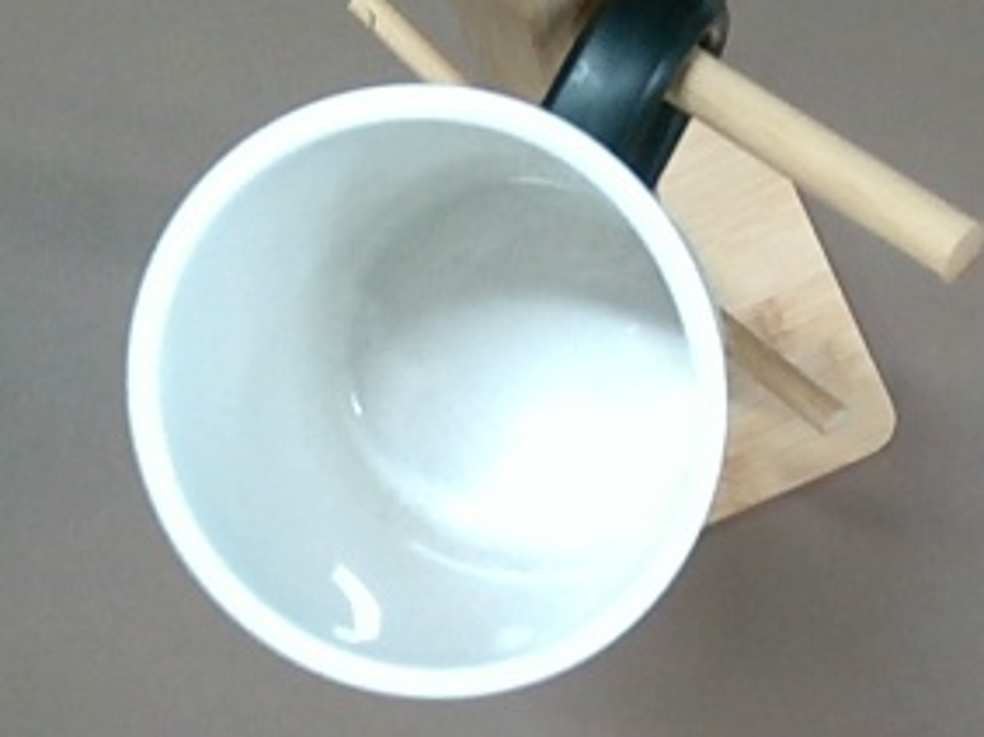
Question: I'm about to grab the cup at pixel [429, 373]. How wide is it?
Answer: 96mm

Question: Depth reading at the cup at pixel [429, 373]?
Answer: 283mm

